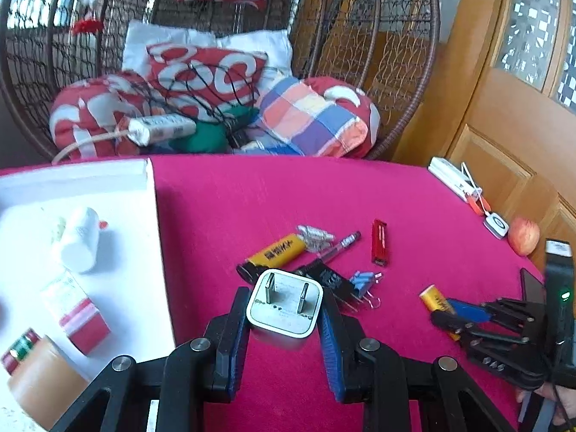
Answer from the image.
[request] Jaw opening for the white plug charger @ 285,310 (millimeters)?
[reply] About 27 mm, judging by the image.
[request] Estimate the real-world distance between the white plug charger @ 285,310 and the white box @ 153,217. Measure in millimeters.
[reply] Estimated: 170 mm.
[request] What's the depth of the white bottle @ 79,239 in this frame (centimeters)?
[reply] Close to 17.0 cm.
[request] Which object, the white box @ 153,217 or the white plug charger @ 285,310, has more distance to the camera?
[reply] I'd go with the white box.
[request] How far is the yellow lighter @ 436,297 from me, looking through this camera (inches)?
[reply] It's roughly 9.5 in from the lens.
